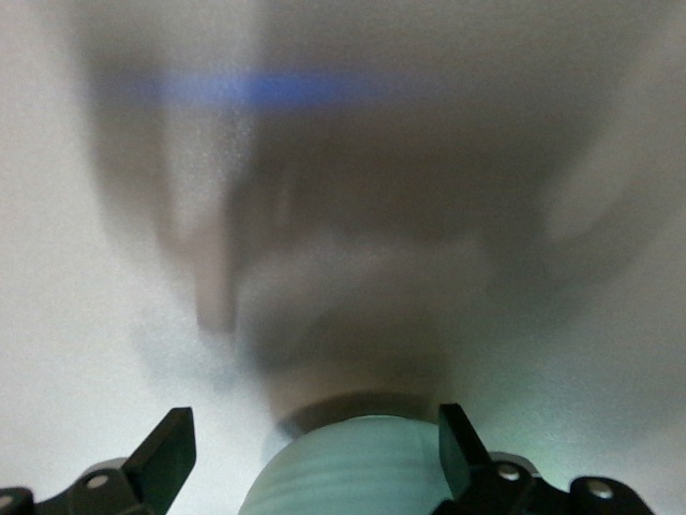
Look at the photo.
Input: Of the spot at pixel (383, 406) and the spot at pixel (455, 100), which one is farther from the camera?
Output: the spot at pixel (383, 406)
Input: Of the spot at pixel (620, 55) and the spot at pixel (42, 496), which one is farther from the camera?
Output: the spot at pixel (42, 496)
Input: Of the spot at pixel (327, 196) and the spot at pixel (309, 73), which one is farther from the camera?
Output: the spot at pixel (327, 196)
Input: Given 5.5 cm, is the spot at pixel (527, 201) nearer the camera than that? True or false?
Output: false
